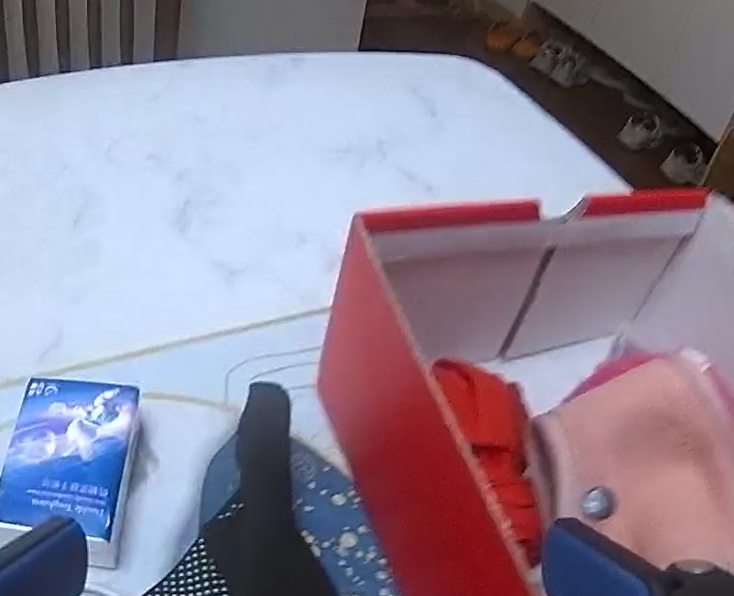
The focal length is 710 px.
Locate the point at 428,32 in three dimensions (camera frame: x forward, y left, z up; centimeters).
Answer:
(252.3, -23.8, 99.6)

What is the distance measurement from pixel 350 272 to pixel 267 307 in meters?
0.112

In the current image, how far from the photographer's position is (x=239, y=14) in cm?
122.9

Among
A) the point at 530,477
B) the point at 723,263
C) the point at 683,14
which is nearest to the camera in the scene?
the point at 530,477

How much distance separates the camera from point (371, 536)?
11.20 inches

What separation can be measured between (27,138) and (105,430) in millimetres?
269

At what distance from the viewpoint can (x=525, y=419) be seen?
0.950 ft

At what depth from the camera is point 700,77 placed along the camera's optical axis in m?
1.937

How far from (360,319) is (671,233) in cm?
18.2

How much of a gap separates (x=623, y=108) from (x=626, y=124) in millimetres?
179

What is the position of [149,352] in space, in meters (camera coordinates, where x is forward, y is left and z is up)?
(0.331, 0.105, -0.025)

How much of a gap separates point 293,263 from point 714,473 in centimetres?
24.9

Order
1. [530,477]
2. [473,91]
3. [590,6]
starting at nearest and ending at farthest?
[530,477] < [473,91] < [590,6]

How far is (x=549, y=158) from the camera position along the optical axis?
534mm

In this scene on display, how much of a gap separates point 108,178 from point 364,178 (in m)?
0.165

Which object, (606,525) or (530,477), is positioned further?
(530,477)

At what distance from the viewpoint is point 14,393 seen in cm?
29.9

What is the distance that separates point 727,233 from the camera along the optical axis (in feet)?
1.090

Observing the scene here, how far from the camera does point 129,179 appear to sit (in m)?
0.422

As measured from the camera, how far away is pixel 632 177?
2024 millimetres

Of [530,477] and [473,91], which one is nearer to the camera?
[530,477]

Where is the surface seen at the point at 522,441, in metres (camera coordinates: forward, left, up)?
(0.278, -0.063, -0.057)

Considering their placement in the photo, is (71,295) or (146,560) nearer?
(146,560)
